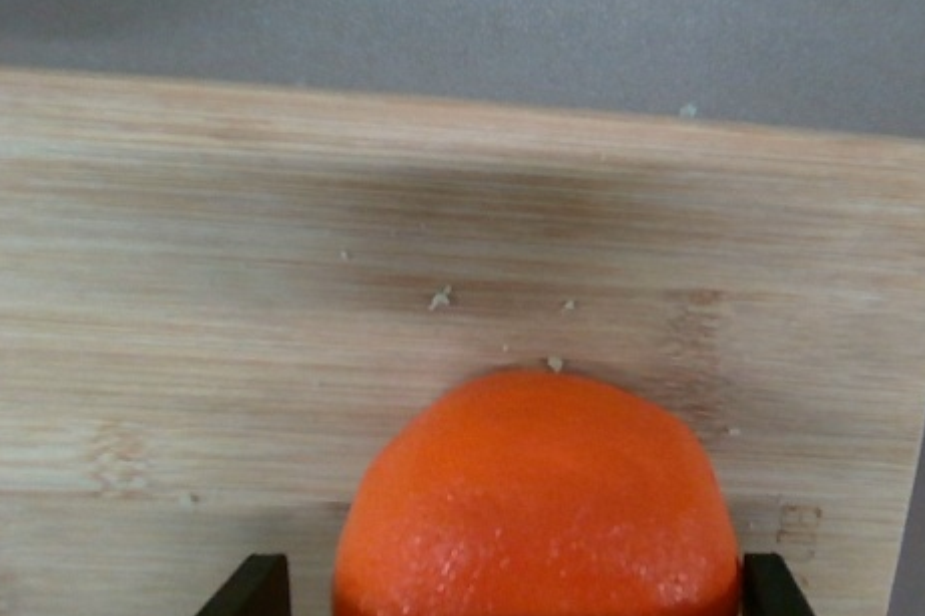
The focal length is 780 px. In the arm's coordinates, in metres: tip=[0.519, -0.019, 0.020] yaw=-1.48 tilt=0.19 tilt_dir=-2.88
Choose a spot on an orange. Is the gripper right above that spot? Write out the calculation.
Orange: at (536, 562)
Spot straight below the gripper: (519, 531)
Offset right in the picture ≈ 0.005 m
Offset up in the picture ≈ 0.029 m (measured in the arm's xy plane; from this camera angle, the point appears below the landing spot)
Picture right, in the arm's axes = (cos(yaw), sin(yaw)) = (cos(-1.48), sin(-1.48)) = (0.091, -0.996)
Picture up, in the arm's axes = (-sin(yaw), cos(yaw)) = (0.996, 0.091)
Move = offset right · picture right + offset up · picture up = 0.005 · (0.091, -0.996) + 0.029 · (0.996, 0.091) = (0.029, -0.002) m
Goal = tip + move = (0.519, -0.019) + (0.029, -0.002) = (0.548, -0.021) m
Distance to move = √(0.029² + (-0.002)²) = 0.029 m
Lined up (within 0.02 m)? 0.029 ≥ 0.02, so no
